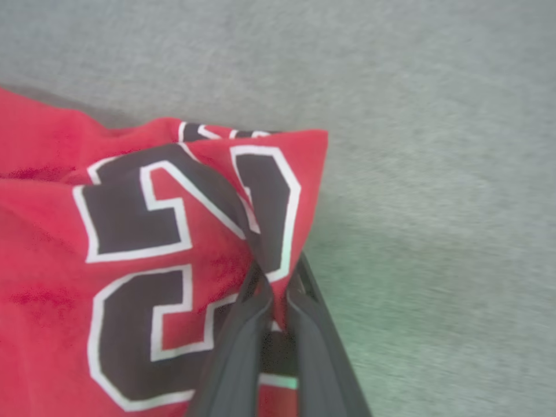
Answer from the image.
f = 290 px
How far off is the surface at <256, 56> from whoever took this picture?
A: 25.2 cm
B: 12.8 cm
B
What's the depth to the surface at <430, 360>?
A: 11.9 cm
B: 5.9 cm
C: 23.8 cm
A
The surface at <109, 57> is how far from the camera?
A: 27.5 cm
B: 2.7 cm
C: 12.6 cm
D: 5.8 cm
C
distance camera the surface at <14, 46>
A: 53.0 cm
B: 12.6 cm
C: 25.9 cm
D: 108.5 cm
B
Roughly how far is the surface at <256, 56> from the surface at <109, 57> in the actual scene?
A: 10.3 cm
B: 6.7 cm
B
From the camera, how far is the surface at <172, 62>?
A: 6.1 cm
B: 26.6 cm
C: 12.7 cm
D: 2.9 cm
C
